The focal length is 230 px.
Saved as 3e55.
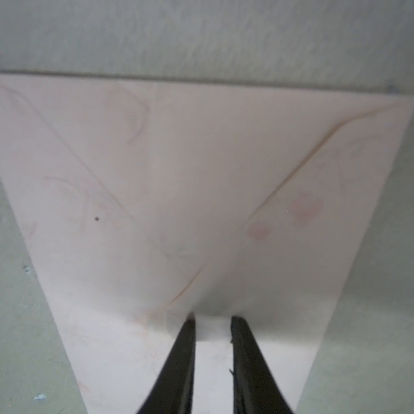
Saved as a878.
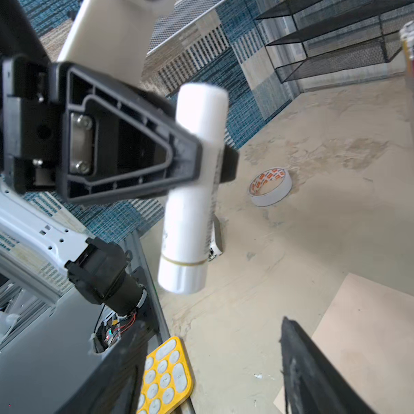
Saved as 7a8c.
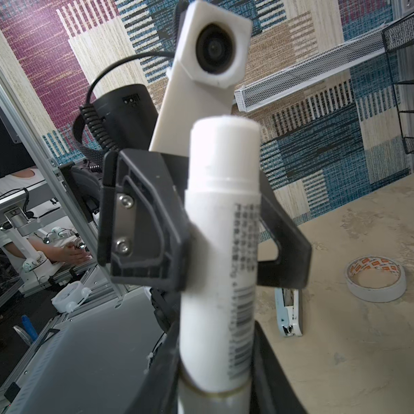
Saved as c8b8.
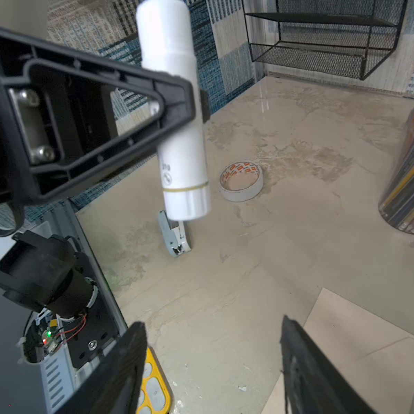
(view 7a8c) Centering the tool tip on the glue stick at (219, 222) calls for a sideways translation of 2 mm to the right.
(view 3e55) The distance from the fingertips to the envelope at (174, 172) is 67 mm.
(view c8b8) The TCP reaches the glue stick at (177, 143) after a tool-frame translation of 16 mm to the left, 62 mm up and 47 mm forward.
